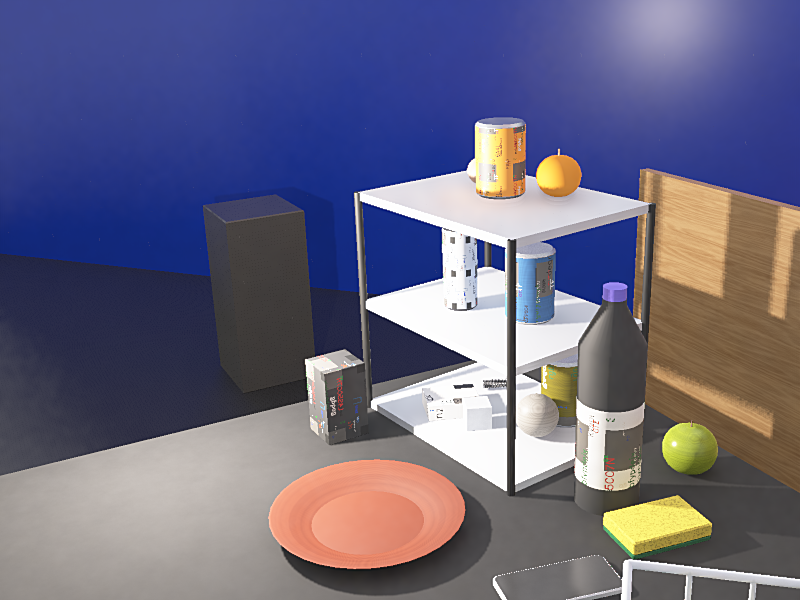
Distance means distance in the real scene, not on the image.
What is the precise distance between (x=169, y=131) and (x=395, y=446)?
321.6 cm

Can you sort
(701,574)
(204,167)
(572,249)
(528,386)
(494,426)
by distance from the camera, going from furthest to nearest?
1. (204,167)
2. (572,249)
3. (528,386)
4. (494,426)
5. (701,574)

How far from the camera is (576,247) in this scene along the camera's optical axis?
3.743 metres

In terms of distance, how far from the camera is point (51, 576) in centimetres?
118.0

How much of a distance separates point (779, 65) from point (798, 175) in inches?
15.46

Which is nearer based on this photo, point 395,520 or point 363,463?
point 395,520

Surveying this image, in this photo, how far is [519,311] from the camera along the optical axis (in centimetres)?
139.2

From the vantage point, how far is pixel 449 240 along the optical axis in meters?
1.427

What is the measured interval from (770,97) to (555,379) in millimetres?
2278

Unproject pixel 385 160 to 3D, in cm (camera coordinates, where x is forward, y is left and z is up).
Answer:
(394.6, 6.1, 58.6)

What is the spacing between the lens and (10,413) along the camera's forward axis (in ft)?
10.457

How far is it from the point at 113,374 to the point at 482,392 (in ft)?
7.268

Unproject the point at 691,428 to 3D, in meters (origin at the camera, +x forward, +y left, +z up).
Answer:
(1.332, -0.413, -0.182)

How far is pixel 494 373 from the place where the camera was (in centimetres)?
167.0

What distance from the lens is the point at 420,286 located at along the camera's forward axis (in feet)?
5.189

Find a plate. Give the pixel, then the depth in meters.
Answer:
[366,514], 1.277 meters

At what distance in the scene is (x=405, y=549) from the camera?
119.2 cm

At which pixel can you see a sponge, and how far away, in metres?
[656, 527], 1.187 metres

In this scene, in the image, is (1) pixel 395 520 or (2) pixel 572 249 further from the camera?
(2) pixel 572 249
